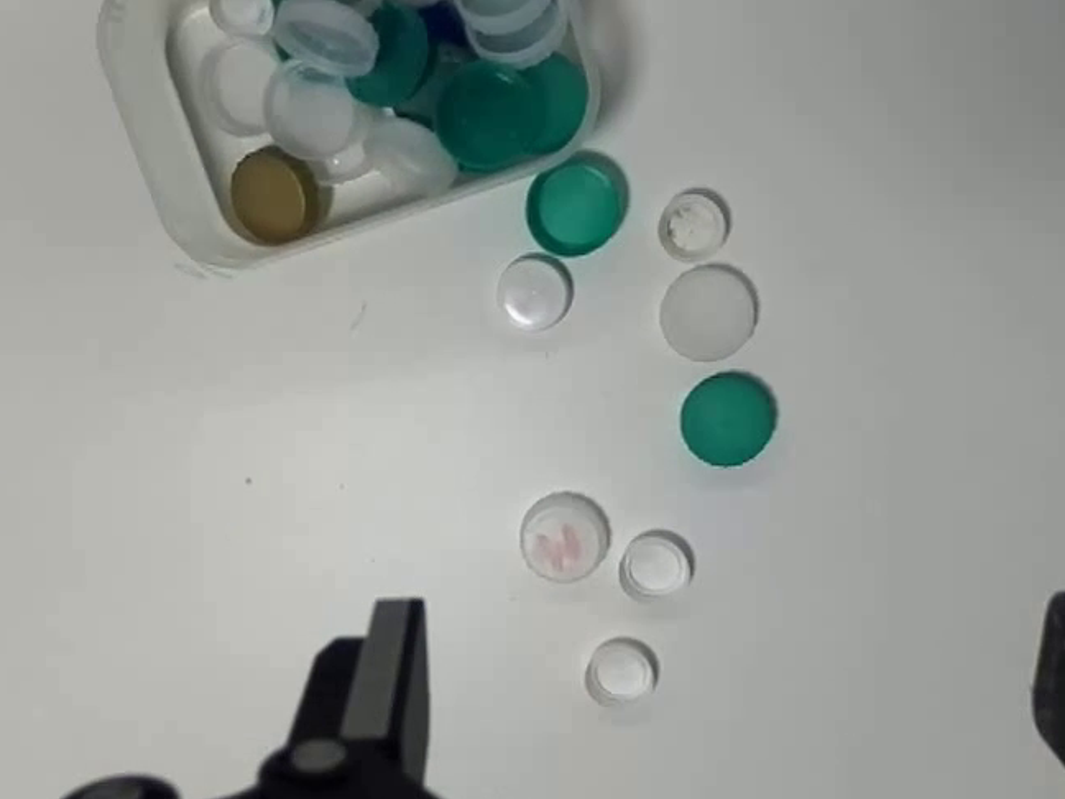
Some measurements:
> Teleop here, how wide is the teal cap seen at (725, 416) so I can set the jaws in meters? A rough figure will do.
0.04 metres
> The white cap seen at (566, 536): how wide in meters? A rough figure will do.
0.04 metres
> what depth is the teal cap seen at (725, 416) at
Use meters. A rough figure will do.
0.48 metres
